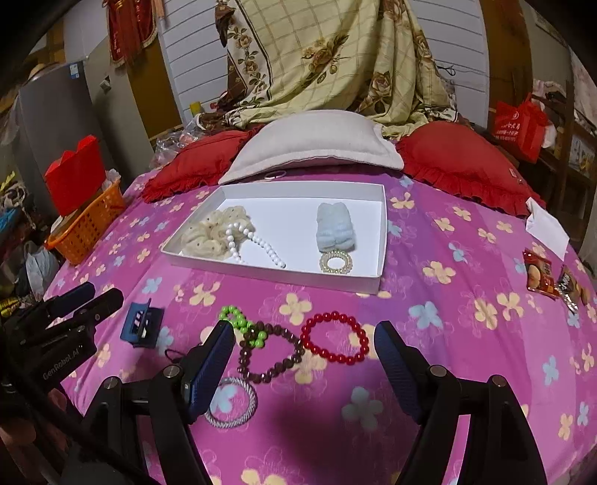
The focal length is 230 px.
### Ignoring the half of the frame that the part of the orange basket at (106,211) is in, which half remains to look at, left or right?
Right

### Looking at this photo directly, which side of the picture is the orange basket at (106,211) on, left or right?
Left

